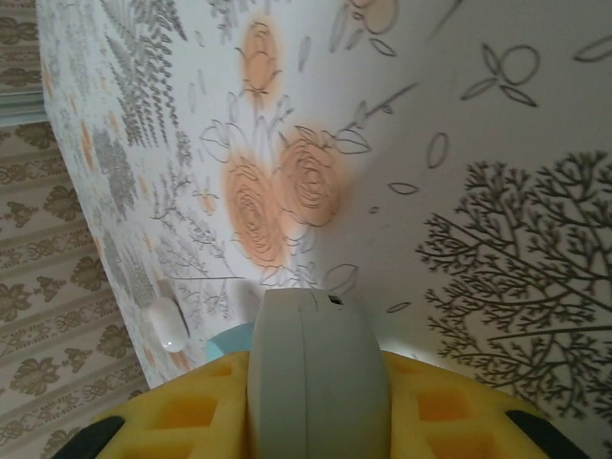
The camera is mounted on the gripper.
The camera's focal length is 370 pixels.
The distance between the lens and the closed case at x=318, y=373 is 0.072 m.
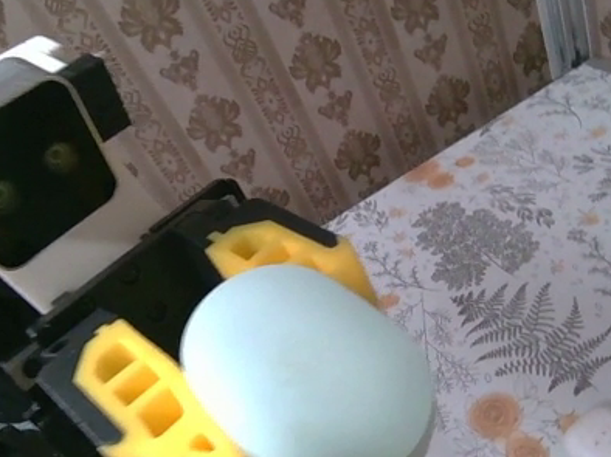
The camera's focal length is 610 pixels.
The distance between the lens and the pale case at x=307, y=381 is 0.119 m.
